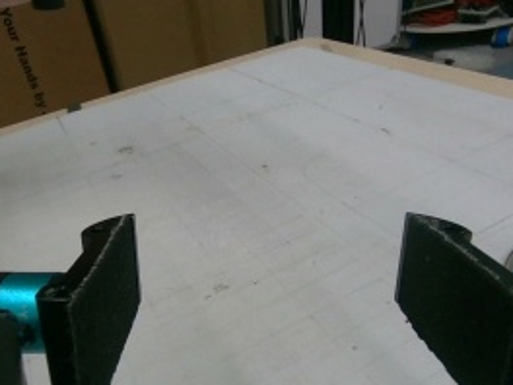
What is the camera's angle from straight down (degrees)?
59°

